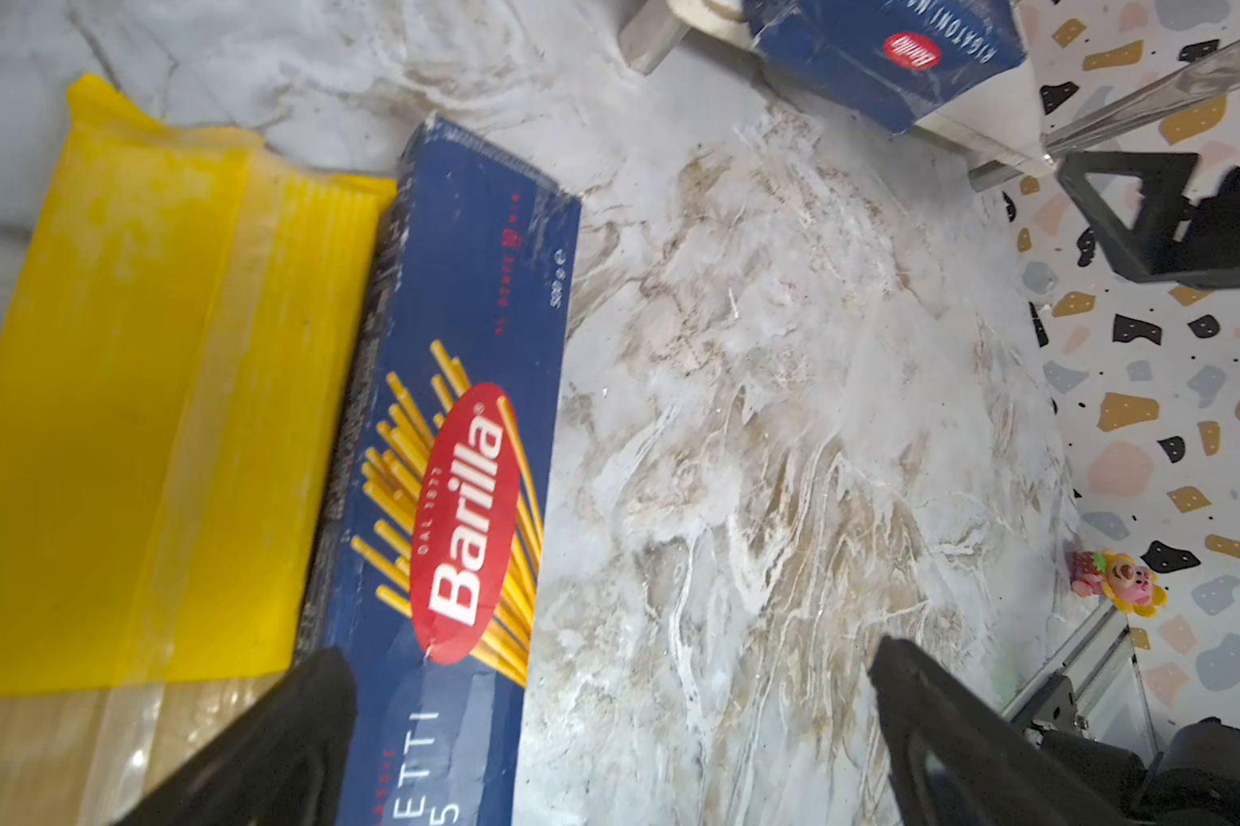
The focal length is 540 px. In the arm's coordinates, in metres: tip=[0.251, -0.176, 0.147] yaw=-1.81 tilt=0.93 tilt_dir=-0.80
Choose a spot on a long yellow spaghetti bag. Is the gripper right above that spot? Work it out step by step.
Long yellow spaghetti bag: pixel (120, 555)
Spot straight below the gripper: (440, 611)
Error right in the image ≈ -0.081 m
Error up in the image ≈ 0.018 m
Image right, in the arm's axes = (cos(yaw), sin(yaw)) = (cos(-1.81), sin(-1.81)) = (-0.237, -0.972)
Image up, in the arm's axes = (-sin(yaw), cos(yaw)) = (0.972, -0.237)
Move = error right · image right + error up · image up = -0.081 · (-0.237, -0.972) + 0.018 · (0.972, -0.237) = (0.037, 0.074) m
Target = tip + move = (0.251, -0.176) + (0.037, 0.074) = (0.288, -0.102) m
Length of the move = √(0.037² + 0.074²) = 0.083 m
Lined up (within 0.02 m)? 0.083 ≥ 0.02, so no
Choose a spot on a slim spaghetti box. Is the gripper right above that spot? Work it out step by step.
Slim spaghetti box: pixel (420, 598)
Spot straight below the gripper: (440, 611)
Error right in the image ≈ -0.006 m
Error up in the image ≈ 0.004 m
Image right, in the arm's axes = (cos(yaw), sin(yaw)) = (cos(-1.81), sin(-1.81)) = (-0.237, -0.972)
Image up, in the arm's axes = (-sin(yaw), cos(yaw)) = (0.972, -0.237)
Move = error right · image right + error up · image up = -0.006 · (-0.237, -0.972) + 0.004 · (0.972, -0.237) = (0.005, 0.005) m
Target = tip + move = (0.251, -0.176) + (0.005, 0.005) = (0.256, -0.171) m
Length of the move = √(0.005² + 0.005²) = 0.007 m
Lined up (within 0.02 m)? 0.007 < 0.02, so yes
